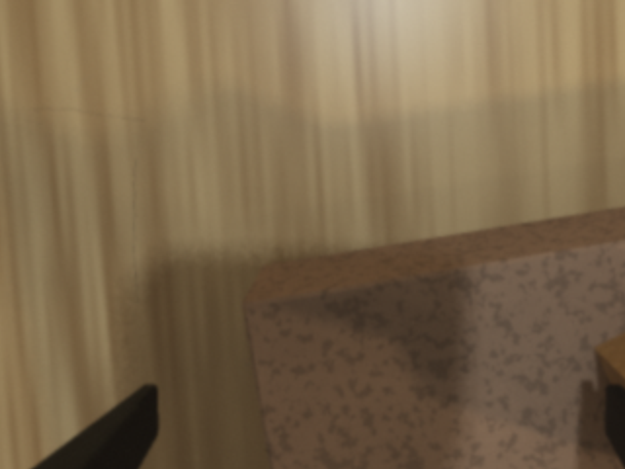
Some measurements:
[request] Say whether the surface at (389, 294) is located less than 6.7 cm from the camera that shot this.
[reply] No
[request] How far into the scene is the surface at (180, 0), counting from the camera in cm?
[reply] 19.1 cm
[request] Tell me whether the surface at (440, 446) is closer to the camera than the surface at (389, 233).
[reply] Yes
[request] Work out how far the box at (502, 382) is from the camera's viewpoint. Measure in cm.
[reply] 16.2 cm
[request] Calculate the distance from the surface at (329, 436) to the box at (502, 382). Measure in cm.
[reply] 3.9 cm
[request] Calculate the distance from the surface at (389, 294) to the surface at (344, 434). Measure in cm.
[reply] 3.1 cm
